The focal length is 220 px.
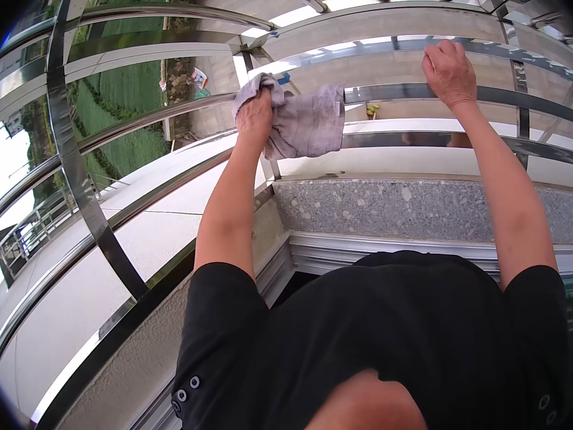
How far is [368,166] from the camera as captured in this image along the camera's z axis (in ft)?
1.976

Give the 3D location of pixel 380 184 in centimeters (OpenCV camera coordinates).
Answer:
(18.6, -6.2, 41.0)

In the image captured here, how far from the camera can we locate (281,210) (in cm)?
56.3

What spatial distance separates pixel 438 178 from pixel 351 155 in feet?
1.142

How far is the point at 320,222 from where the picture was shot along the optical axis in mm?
524

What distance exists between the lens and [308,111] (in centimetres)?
42.5

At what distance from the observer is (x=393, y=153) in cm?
57.0

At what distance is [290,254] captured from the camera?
59.0 centimetres

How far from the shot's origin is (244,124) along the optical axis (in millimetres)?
411

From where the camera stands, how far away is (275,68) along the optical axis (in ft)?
1.430

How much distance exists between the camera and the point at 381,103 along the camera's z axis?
14.215 feet

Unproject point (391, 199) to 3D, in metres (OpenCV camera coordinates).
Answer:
(0.211, -0.031, 0.411)

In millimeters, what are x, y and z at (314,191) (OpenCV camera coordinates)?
(62, -53, 491)
